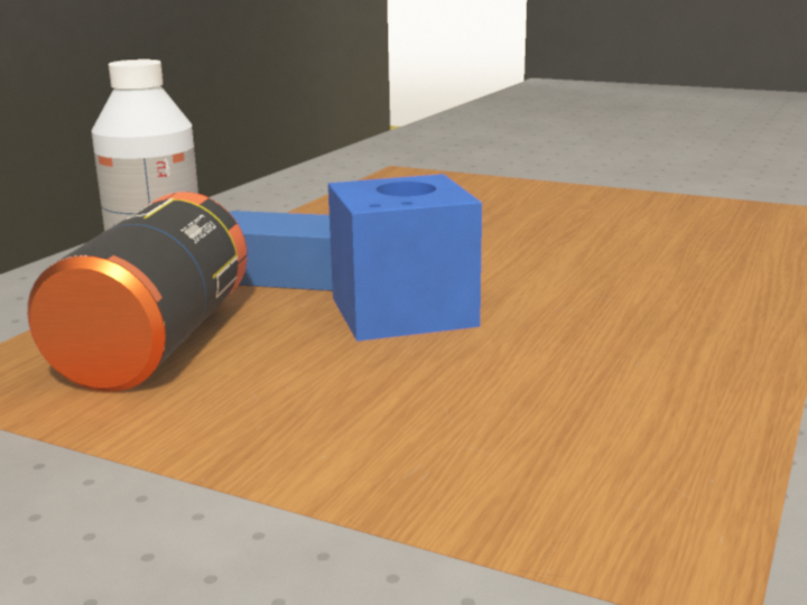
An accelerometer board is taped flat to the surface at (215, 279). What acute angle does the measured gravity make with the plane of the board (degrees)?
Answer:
1
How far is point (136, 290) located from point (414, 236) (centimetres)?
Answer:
14.1
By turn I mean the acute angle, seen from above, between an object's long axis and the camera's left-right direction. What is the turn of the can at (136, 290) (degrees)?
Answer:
80
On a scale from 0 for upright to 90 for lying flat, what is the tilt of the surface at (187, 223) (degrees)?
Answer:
57
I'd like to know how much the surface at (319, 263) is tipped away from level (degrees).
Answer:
90
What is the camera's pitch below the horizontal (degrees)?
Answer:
21
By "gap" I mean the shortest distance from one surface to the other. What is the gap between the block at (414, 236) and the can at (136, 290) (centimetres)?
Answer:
4.7
